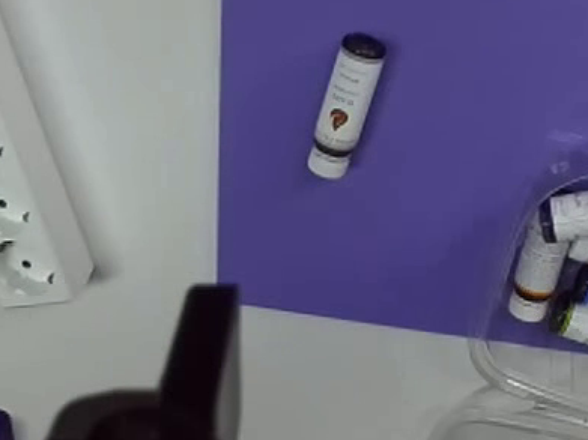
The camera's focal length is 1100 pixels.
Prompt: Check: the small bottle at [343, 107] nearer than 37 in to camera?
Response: Yes.

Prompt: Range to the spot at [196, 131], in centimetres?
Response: About 62.9 cm.

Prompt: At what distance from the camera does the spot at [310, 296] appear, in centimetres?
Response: About 67.0 cm.

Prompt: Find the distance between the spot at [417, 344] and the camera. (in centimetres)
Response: About 67.4 cm.

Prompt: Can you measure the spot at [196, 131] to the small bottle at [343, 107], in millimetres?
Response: About 96 mm.

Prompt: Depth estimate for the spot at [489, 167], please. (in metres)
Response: About 0.605 m.

